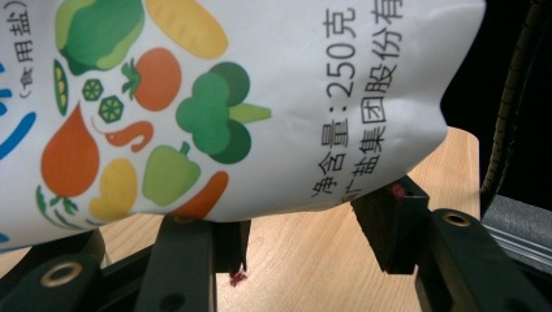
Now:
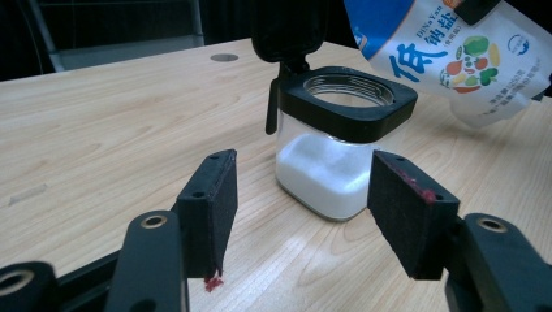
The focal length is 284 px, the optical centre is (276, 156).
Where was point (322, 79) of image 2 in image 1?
out of view
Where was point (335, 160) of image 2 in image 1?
out of view
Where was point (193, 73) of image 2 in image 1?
out of view
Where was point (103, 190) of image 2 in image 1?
out of view
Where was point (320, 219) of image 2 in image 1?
out of view
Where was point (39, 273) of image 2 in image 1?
on the gripper
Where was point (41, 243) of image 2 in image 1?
out of view
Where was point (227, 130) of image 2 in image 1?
out of view
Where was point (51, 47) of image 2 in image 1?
out of view
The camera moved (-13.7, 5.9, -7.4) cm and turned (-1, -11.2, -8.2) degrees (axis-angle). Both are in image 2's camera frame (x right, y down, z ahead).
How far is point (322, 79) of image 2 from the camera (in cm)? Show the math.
Same point in image 1: out of view, so can't triangulate
Depth ≈ 20.2 cm
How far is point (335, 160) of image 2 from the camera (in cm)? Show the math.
Same point in image 1: out of view, so can't triangulate
Depth ≈ 17.6 cm
